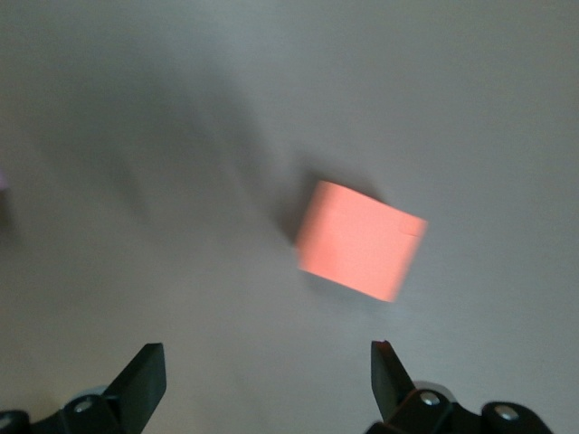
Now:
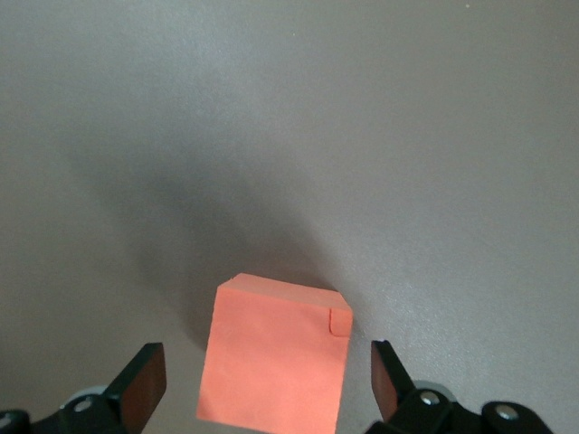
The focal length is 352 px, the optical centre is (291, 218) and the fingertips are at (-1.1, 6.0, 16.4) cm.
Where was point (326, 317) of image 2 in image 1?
[398, 222]
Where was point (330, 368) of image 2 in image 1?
[397, 252]
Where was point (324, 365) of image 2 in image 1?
[393, 249]
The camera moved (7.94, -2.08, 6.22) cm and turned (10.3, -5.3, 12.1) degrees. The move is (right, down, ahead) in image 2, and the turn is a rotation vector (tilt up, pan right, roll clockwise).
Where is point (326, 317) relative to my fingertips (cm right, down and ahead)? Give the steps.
Same point in image 1: (398, 222)
Lens distortion: small
Corrected for the turn = (398, 222) rotated by (-10.3, 5.3, -12.1) degrees = (441, 259)
Shift in x = 441 - 326 = 115 px
Pixels from centre = 441 - 291 = 150 px
Depth = (focal length * move right - pixels from centre * move ahead) / shift = (352 * 7.94 - 150 * 6.22) / 115 = (2794.88 - 933) / 115 = 1861.88 / 115 = 16.2 cm
Right of the camera = (x - centre x) * depth / focal length = (326 - 291) * 16.2 / 352 = 1.6 cm
Down from the camera = (y - centre y) * depth / focal length = (317 - 218) * 16.2 / 352 = 4.6 cm
Offset = (right, down, depth) - fingertips = (1.6, 4.6, 16.2) - (-1.1, 6.0, 16.4) = (2.7, -1.4, -0.2) cm
Would the fingertips close on that exact spot? maybe
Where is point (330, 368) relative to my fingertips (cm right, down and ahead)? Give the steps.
Same point in image 1: (397, 252)
Lens distortion: small
Corrected for the turn = (397, 252) rotated by (-10.3, 5.3, -12.1) degrees = (449, 291)
Shift in x = 449 - 330 = 119 px
Pixels from centre = 449 - 291 = 158 px
Depth = (focal length * move right - pixels from centre * move ahead) / shift = (352 * 7.94 - 158 * 6.22) / 119 = (2794.88 - 982.76) / 119 = 1812.12 / 119 = 15.2 cm
Right of the camera = (x - centre x) * depth / focal length = (330 - 291) * 15.2 / 352 = 1.7 cm
Down from the camera = (y - centre y) * depth / focal length = (368 - 218) * 15.2 / 352 = 6.5 cm
Offset = (right, down, depth) - fingertips = (1.7, 6.5, 15.2) - (-1.1, 6.0, 16.4) = (2.8, 0.5, -1.2) cm
Would the fingertips close on that exact spot? maybe
